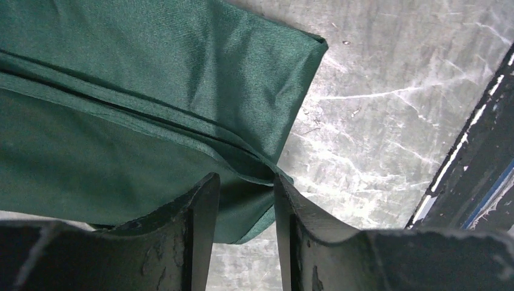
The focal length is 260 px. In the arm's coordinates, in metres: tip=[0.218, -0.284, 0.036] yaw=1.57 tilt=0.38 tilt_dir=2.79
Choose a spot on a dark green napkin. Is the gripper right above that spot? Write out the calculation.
Dark green napkin: pixel (154, 88)
Spot straight below the gripper: (242, 160)
Gap right in the image ≈ -0.047 m
Gap up in the image ≈ 0.047 m
Image right, in the arm's axes = (cos(yaw), sin(yaw)) = (cos(1.57), sin(1.57)) = (0.001, 1.000)
Image up, in the arm's axes = (-sin(yaw), cos(yaw)) = (-1.000, 0.001)
Move = gap right × image right + gap up × image up = -0.047 × (0.001, 1.000) + 0.047 × (-1.000, 0.001) = (-0.047, -0.047) m
Goal = tip + move = (0.218, -0.284) + (-0.047, -0.047) = (0.171, -0.331) m
Distance to move = √((-0.047)² + (-0.047)²) = 0.066 m
Lined up (within 0.02 m)? 0.066 ≥ 0.02, so no
